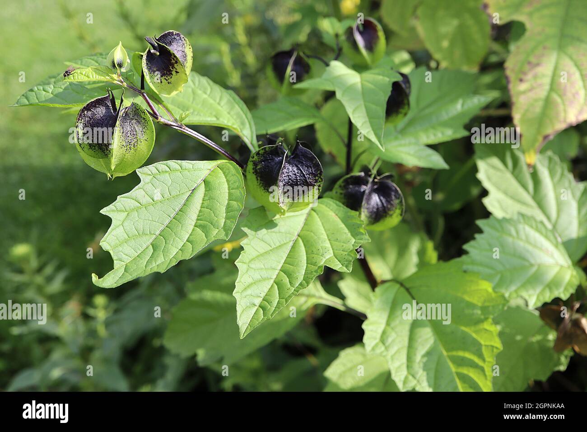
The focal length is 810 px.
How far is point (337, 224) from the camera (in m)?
0.318
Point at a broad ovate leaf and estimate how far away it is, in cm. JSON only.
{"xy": [170, 217], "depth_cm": 29.7}
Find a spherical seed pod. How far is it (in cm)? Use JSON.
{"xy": [114, 136], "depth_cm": 28.0}
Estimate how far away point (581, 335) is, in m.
0.360
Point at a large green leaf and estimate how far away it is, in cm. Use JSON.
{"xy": [219, 320], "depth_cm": 42.2}
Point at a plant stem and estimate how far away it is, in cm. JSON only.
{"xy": [181, 126], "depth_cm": 30.9}
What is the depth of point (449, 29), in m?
0.457
